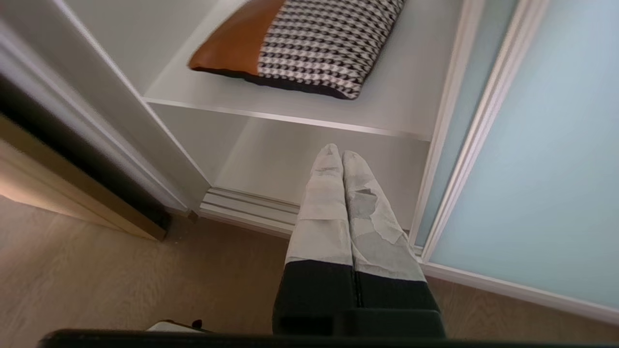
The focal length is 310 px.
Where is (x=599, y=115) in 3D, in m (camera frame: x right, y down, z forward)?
(0.330, -0.068, 0.350)

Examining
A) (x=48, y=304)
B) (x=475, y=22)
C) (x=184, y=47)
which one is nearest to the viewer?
(x=475, y=22)

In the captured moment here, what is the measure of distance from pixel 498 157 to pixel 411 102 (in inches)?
9.86

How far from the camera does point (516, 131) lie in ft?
1.325

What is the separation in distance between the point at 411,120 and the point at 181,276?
0.956 meters

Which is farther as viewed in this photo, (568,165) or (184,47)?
(184,47)

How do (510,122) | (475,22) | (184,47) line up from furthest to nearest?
(184,47) → (510,122) → (475,22)

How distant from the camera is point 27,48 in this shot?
598mm

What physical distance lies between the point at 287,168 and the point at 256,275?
0.404 meters

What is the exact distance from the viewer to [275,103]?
72.3 centimetres

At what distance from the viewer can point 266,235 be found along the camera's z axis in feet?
3.775

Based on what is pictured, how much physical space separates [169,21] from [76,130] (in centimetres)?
37.5

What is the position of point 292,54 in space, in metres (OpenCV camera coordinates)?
(-0.035, -0.250, 0.643)

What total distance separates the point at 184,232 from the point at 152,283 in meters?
0.209

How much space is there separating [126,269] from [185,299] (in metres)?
0.285

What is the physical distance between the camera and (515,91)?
1.173ft

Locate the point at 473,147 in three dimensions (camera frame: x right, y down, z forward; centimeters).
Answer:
(23.8, -4.0, 44.9)

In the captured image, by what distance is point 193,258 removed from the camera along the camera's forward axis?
1150mm

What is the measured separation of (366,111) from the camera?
26.27 inches

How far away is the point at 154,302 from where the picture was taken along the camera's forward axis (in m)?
1.085

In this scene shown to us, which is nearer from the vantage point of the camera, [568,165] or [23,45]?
[568,165]

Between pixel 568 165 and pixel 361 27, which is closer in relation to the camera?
pixel 568 165

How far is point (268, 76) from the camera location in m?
0.676
